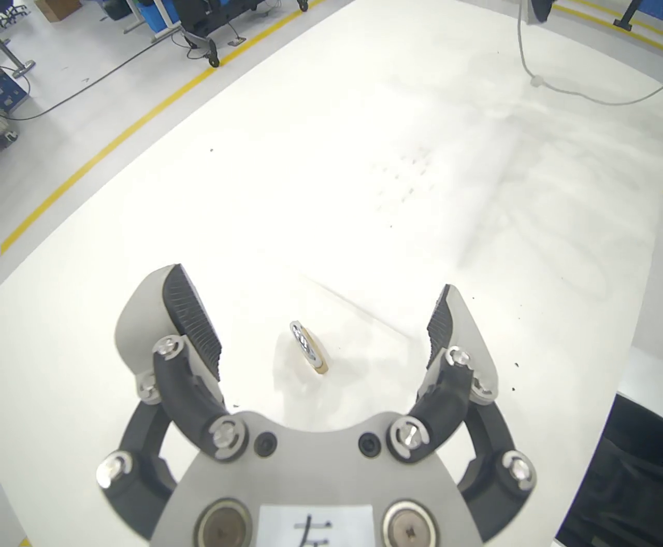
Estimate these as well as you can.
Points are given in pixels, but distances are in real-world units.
The spot at pixel 494,326 and the spot at pixel 110,95 are 109.9 inches apart.
The depth of the spot at pixel 99,132 is 63.1 inches.
In this image, the depth of the spot at pixel 85,371 is roughly 8.9 inches.
Along the camera's viewing axis, the spot at pixel 121,180 is 12.6 inches out.
The segment joining the spot at pixel 85,371 and the spot at pixel 290,257 has a length of 9.0 inches.
